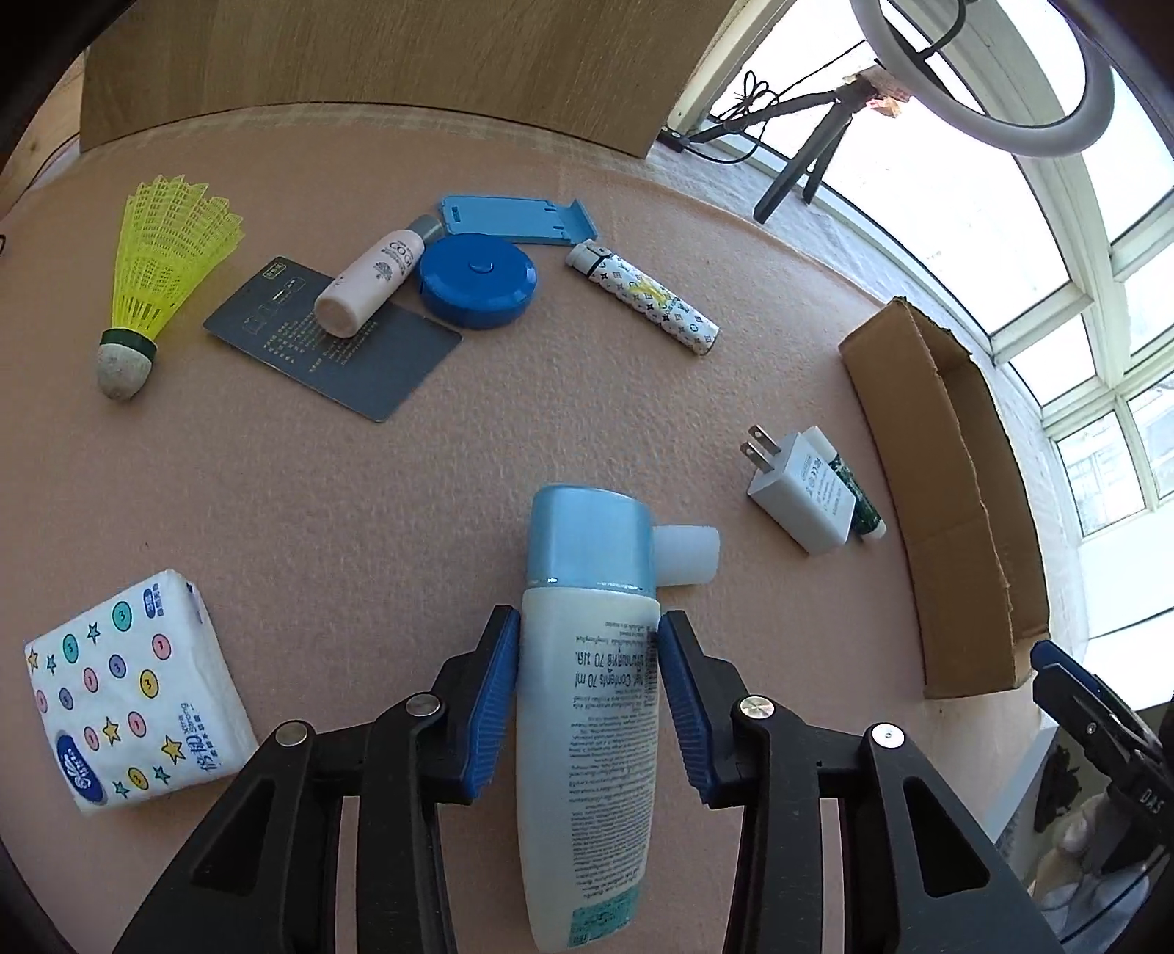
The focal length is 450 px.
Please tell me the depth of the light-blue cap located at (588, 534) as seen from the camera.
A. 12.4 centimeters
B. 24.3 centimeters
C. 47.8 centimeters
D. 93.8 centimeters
A. 12.4 centimeters
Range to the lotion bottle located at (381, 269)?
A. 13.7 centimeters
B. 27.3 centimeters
A. 13.7 centimeters
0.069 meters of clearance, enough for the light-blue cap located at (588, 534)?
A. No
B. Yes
B. Yes
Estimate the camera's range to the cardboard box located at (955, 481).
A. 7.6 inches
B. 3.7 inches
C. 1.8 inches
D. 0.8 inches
A. 7.6 inches
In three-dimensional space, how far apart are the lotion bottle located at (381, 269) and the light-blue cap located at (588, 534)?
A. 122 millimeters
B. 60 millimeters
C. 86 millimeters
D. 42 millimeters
A. 122 millimeters
